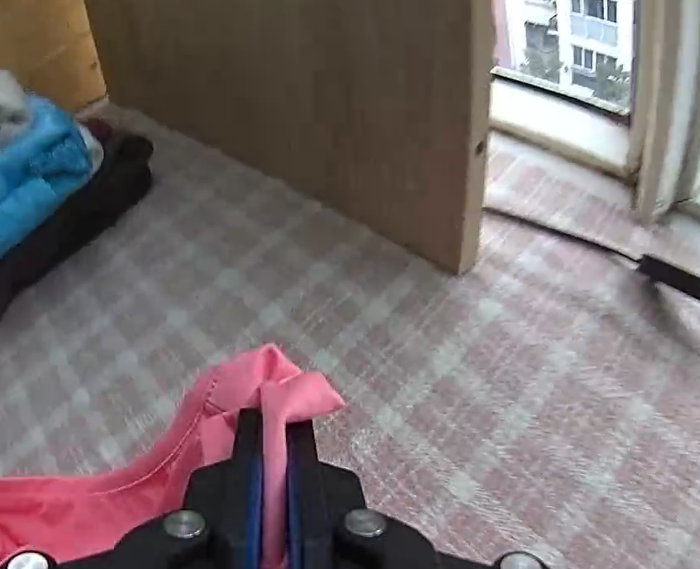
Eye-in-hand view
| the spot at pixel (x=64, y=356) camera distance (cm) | 27.0 |
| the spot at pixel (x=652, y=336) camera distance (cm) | 21.3 |
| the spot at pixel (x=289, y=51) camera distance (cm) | 26.9 |
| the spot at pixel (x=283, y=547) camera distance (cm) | 9.5 |
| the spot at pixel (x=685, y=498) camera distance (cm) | 16.0 |
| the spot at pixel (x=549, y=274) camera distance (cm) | 24.9 |
